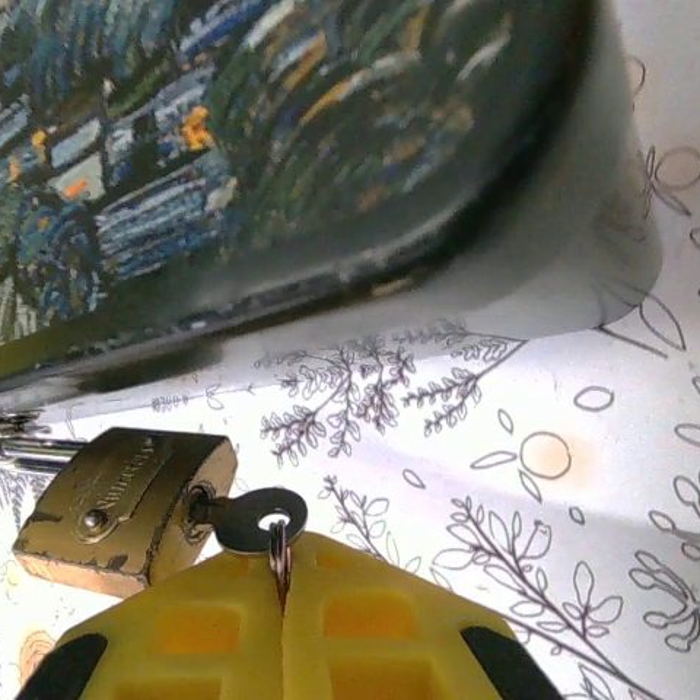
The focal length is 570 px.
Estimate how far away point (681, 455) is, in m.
0.094
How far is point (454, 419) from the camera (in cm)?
11.8
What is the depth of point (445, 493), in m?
0.119
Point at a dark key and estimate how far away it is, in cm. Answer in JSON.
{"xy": [250, 518], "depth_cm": 8.6}
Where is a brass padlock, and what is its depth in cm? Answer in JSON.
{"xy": [117, 503], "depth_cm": 8.3}
